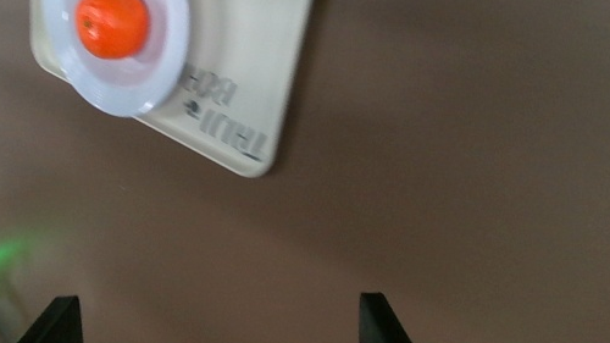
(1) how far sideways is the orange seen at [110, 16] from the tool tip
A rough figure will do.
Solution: 13 cm left.
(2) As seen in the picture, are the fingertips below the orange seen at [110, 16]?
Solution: Yes.
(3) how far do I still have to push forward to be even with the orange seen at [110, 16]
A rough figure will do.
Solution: 32 cm.
